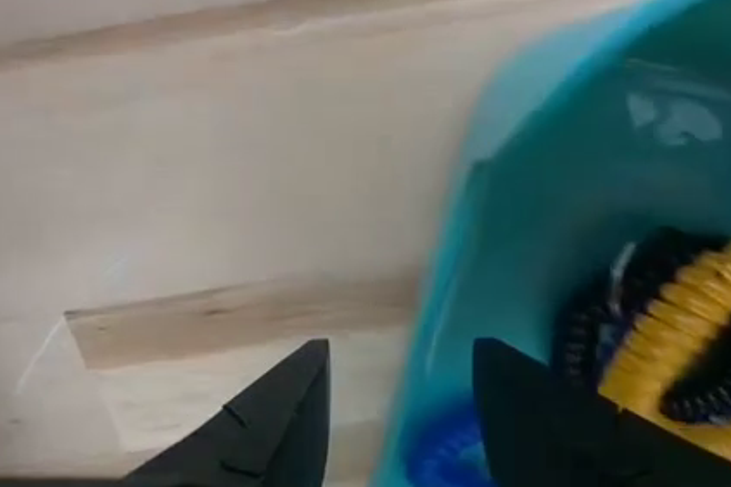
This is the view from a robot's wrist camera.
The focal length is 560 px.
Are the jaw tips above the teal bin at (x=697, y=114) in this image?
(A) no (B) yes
A
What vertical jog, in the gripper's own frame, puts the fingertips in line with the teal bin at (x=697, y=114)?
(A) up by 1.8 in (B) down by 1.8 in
A
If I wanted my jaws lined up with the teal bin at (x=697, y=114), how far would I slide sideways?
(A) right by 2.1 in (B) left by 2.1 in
A
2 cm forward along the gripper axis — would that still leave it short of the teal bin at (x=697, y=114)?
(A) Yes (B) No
B
